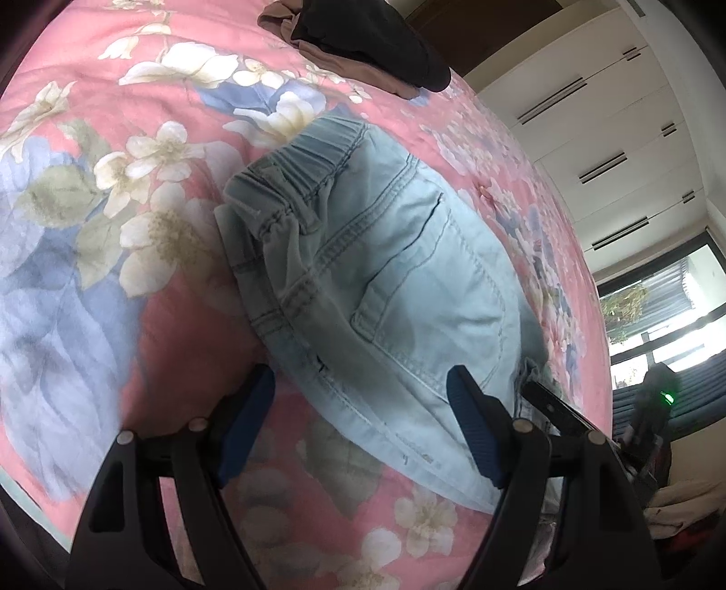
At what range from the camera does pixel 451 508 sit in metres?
0.139

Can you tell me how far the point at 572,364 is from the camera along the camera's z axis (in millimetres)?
428

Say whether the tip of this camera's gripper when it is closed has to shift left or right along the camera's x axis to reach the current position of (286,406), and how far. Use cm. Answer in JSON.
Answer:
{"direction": "left", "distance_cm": 3.3}

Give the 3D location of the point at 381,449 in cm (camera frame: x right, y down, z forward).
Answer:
(0.9, 7.7, 12.5)

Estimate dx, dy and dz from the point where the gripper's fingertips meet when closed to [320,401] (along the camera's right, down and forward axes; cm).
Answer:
(-1.9, 1.2, -1.2)

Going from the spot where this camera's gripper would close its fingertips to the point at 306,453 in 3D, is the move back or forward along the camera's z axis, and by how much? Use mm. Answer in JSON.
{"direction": "back", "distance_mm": 23}

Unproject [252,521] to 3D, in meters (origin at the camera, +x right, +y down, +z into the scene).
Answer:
(-0.045, 0.091, 0.079)

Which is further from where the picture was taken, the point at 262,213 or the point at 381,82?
the point at 381,82

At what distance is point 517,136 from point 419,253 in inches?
98.38

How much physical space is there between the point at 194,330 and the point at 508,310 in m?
0.212

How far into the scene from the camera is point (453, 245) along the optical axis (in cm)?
18.1

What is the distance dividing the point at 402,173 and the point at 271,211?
94 mm

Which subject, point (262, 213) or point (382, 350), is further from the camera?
point (382, 350)

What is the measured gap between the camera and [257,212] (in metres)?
0.114

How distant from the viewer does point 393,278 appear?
0.499ft

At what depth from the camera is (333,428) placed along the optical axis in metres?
0.120

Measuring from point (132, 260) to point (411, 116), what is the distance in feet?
1.226

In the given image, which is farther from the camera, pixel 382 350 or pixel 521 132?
pixel 521 132

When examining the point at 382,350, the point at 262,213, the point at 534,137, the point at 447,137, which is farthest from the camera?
the point at 534,137

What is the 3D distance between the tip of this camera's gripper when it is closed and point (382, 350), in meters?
0.014

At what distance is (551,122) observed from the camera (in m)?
1.576

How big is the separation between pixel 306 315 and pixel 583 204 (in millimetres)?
2935

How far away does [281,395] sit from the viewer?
0.364 ft

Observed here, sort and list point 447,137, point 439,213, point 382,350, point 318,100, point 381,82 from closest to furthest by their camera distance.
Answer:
point 382,350 < point 439,213 < point 318,100 < point 381,82 < point 447,137

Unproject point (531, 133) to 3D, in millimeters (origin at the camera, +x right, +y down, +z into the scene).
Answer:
(1421, -1386, 1751)

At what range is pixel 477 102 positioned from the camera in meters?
0.892

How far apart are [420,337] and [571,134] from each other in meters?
2.619
